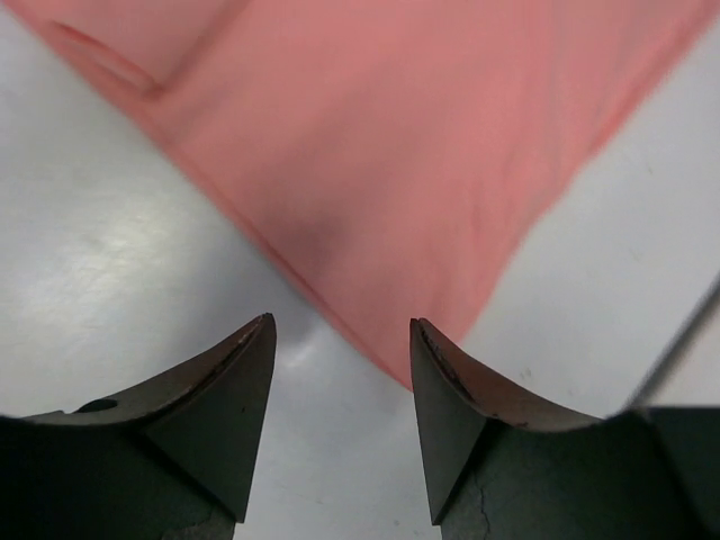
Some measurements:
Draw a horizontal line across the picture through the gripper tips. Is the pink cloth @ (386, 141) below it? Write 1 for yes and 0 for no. 0
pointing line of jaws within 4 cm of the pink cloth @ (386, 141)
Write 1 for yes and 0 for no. 1
